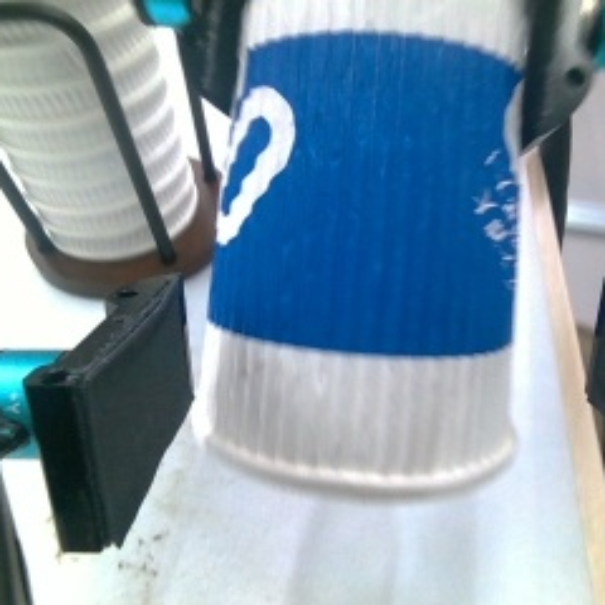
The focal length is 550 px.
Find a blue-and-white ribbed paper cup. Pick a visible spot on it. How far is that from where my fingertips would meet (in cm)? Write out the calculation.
Where the fingertips would meet: at (387, 338), depth: about 11.4 cm
Blue-and-white ribbed paper cup: at (356, 376), depth: about 9.1 cm
Ahead = object depth - fingertip depth = 9.1 - 11.4 = -2.3 cm
Right of the fingertips: about -0.7 cm
Down from the fingertips: about 0.5 cm
Straight-line distance = sqrt(ahead^2 + right^2 + down^2) = sqrt((-2.3)^2 + (-0.7)^2 + 0.5^2) = 2.5 cm
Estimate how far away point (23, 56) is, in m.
0.191
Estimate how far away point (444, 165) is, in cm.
9.4
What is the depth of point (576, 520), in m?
0.189
